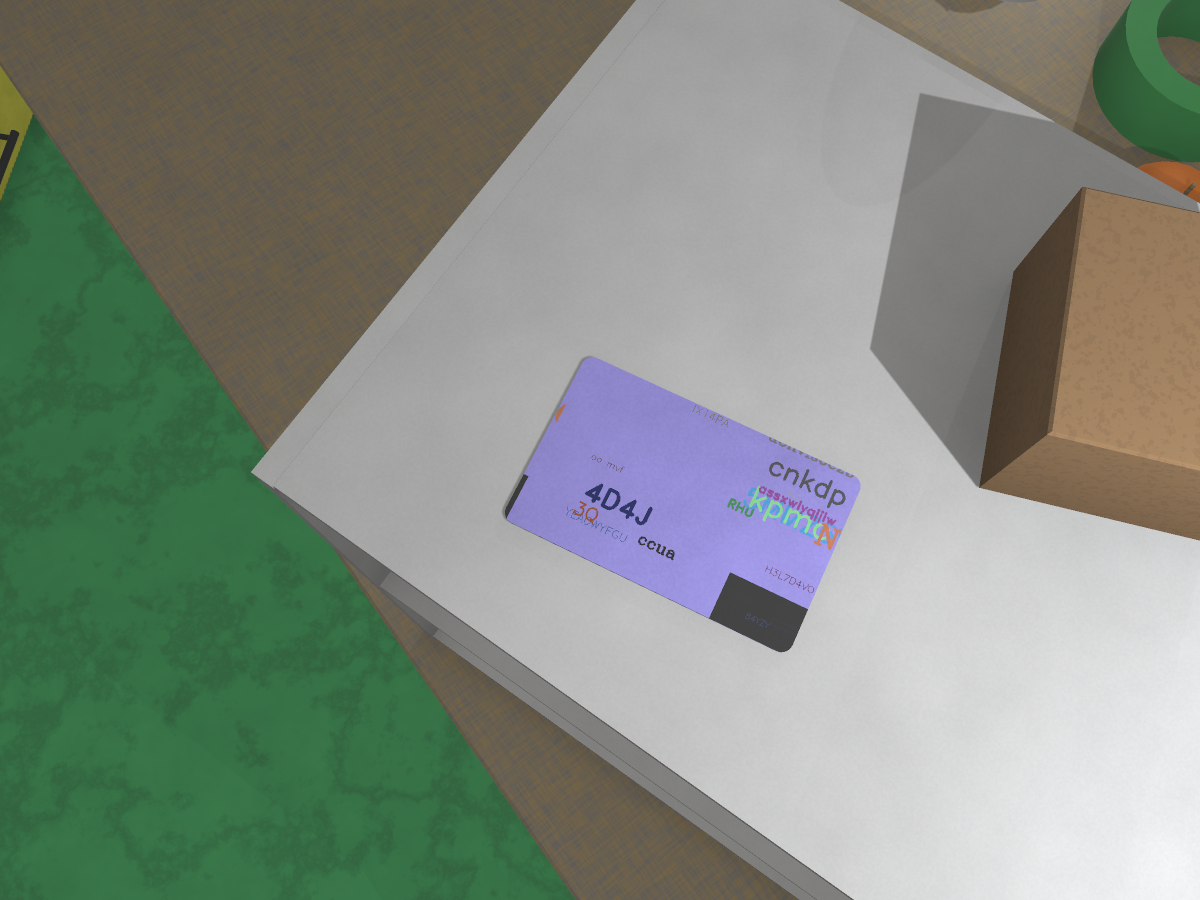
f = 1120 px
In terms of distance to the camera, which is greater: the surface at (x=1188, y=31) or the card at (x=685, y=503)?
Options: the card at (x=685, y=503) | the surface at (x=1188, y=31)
the surface at (x=1188, y=31)
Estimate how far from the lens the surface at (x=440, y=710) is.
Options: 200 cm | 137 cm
137 cm
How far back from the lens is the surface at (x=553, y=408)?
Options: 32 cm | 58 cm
32 cm
